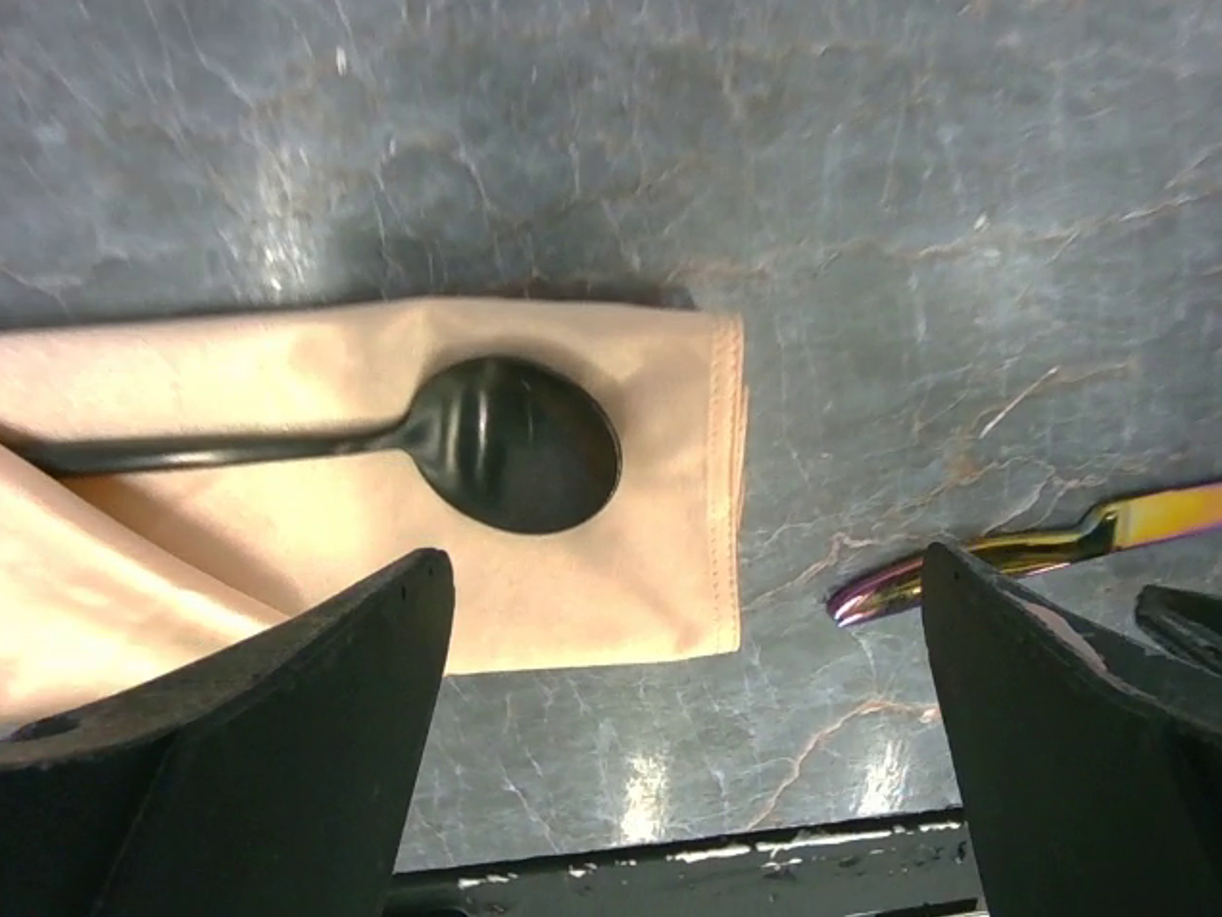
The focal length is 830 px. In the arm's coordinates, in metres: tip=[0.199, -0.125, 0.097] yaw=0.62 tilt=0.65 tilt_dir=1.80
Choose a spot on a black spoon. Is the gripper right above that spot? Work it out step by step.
Black spoon: at (508, 437)
Where the gripper would land: (615, 473)
Offset right in the picture ≈ -0.025 m
Offset up in the picture ≈ 0.011 m
Picture right, in the arm's axes = (cos(yaw), sin(yaw)) = (cos(0.62), sin(0.62)) = (0.814, 0.581)
Picture up, in the arm's axes = (-sin(yaw), cos(yaw)) = (-0.581, 0.814)
Move = offset right × picture right + offset up × picture up = -0.025 × (0.814, 0.581) + 0.011 × (-0.581, 0.814) = (-0.027, -0.006) m
New position = tip + move = (0.199, -0.125) + (-0.027, -0.006) = (0.172, -0.131) m
Length of the move = √((-0.027)² + (-0.006)²) = 0.028 m
Lined up (within 0.02 m)? 0.028 ≥ 0.02, so no
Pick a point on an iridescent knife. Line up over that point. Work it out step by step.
Iridescent knife: at (1157, 518)
Where the gripper would land: (615, 473)
Offset right in the picture ≈ 0.199 m
Offset up in the picture ≈ -0.043 m
Picture right, in the arm's axes = (cos(yaw), sin(yaw)) = (cos(0.62), sin(0.62)) = (0.814, 0.581)
Picture up, in the arm's axes = (-sin(yaw), cos(yaw)) = (-0.581, 0.814)
Move = offset right × picture right + offset up × picture up = 0.199 × (0.814, 0.581) + (-0.043) × (-0.581, 0.814) = (0.187, 0.081) m
New position = tip + move = (0.199, -0.125) + (0.187, 0.081) = (0.386, -0.044) m
Length of the move = √(0.187² + 0.081²) = 0.204 m
Already lined up (within 0.02 m)? 0.204 ≥ 0.02, so no
